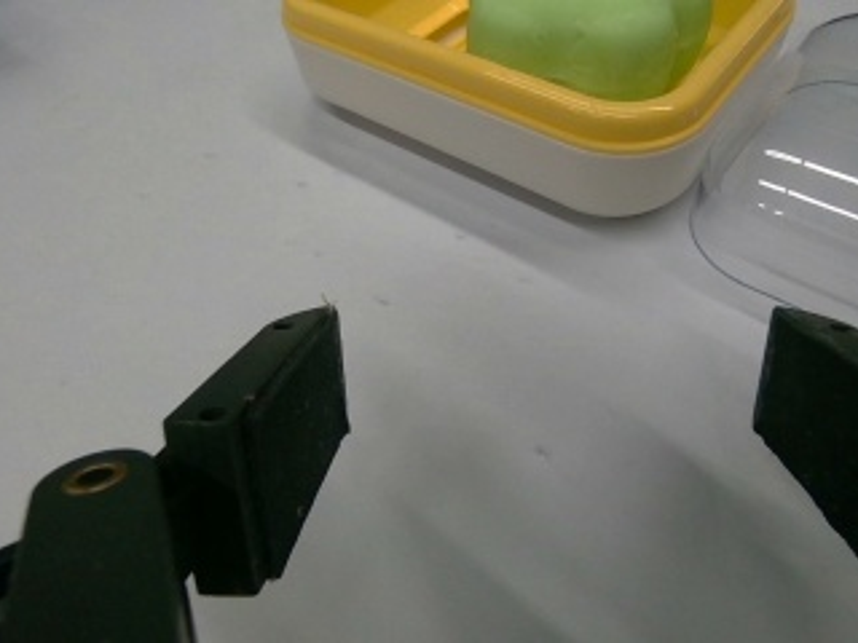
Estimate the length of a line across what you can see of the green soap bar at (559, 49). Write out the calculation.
Actual size: about 5.8 cm
Edges: (470, 49), (698, 49)
Apparent size = 698 - 470 = 228 px
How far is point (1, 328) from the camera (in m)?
0.147
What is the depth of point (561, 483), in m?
0.114
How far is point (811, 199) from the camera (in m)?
0.152
